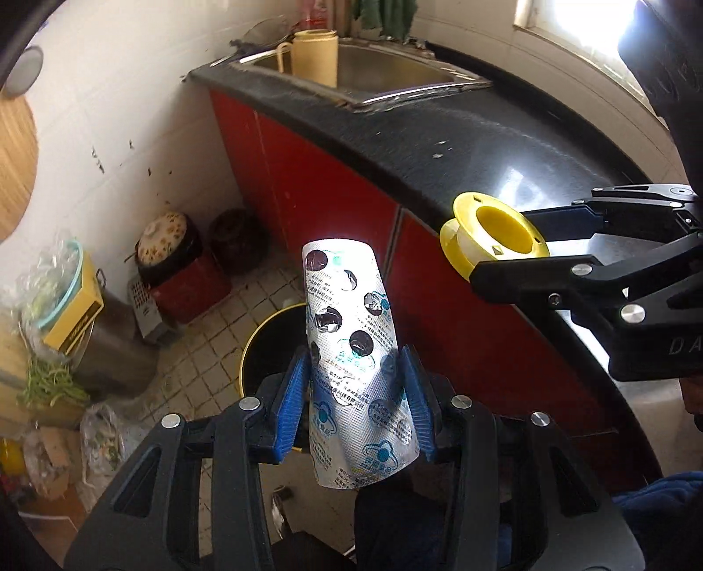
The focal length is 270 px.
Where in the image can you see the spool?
(494, 234)

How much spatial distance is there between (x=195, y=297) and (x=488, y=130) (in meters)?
1.01

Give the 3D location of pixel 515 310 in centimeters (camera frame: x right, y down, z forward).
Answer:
(16.7, 2.6, 24.0)

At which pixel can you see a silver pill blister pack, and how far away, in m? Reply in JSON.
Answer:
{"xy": [356, 347], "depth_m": 0.108}

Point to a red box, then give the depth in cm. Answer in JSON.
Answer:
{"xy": [193, 281], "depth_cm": 82.6}

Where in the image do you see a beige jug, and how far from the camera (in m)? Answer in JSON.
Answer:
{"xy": [313, 55], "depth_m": 0.425}

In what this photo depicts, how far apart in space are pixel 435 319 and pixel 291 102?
0.38 m

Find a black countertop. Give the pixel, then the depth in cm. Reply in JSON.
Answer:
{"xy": [483, 144], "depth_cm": 26.1}

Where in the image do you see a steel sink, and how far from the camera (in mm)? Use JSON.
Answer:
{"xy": [374, 74], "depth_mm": 550}

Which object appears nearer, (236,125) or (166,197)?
(236,125)

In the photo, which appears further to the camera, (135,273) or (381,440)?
(135,273)

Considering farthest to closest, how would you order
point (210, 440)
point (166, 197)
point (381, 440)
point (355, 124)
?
1. point (166, 197)
2. point (355, 124)
3. point (381, 440)
4. point (210, 440)

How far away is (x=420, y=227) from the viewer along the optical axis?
11.64 inches

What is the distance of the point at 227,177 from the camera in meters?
0.92

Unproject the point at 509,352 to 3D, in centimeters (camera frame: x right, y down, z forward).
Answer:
(19.2, 8.3, 28.3)

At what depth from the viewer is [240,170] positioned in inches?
31.51

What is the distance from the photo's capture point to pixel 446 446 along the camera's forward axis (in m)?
0.06

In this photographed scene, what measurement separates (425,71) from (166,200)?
927 mm

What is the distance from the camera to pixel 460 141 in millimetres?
259

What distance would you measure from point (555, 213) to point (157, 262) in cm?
94.8

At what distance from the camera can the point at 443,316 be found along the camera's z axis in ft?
1.21

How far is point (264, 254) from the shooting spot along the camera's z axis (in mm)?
1072

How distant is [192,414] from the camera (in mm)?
772
